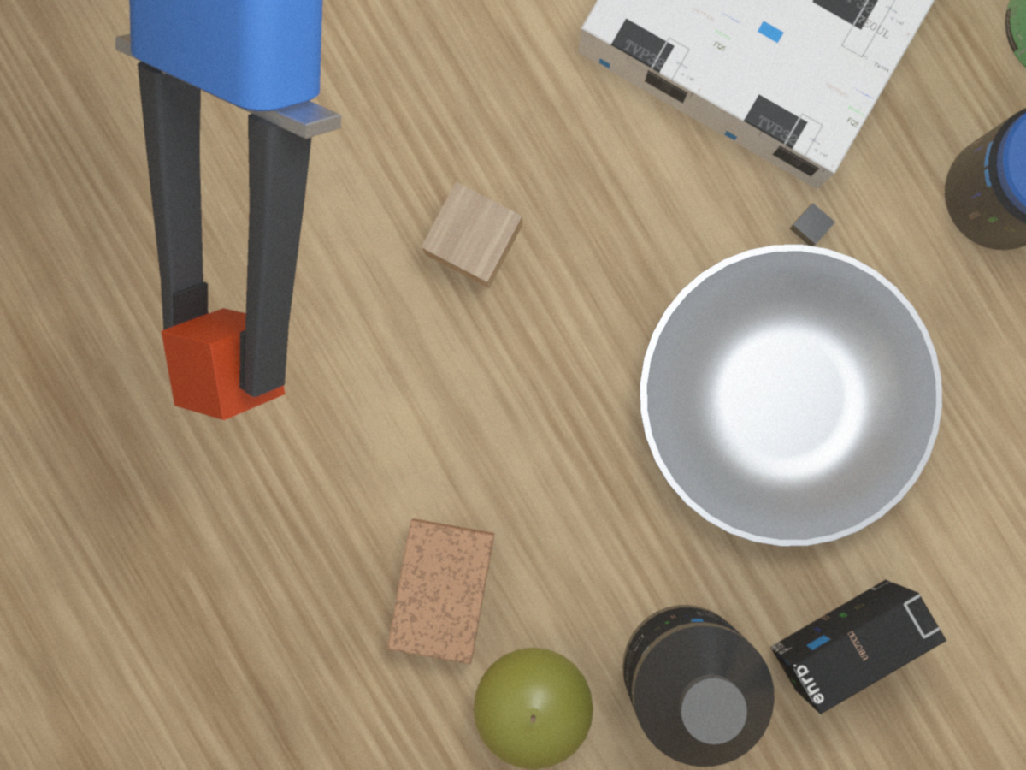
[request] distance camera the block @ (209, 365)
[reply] 72 centimeters
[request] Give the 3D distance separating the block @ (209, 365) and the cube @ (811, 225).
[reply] 37 centimeters
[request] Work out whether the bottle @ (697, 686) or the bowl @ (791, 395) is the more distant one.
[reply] The bowl
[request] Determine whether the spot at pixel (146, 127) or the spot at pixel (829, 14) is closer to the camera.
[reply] The spot at pixel (146, 127)
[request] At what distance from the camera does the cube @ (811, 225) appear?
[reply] 94 centimeters
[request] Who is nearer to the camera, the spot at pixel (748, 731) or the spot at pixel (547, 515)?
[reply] The spot at pixel (748, 731)
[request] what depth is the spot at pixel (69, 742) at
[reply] 95 centimeters
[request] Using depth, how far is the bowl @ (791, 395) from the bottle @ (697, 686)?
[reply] 21 centimeters
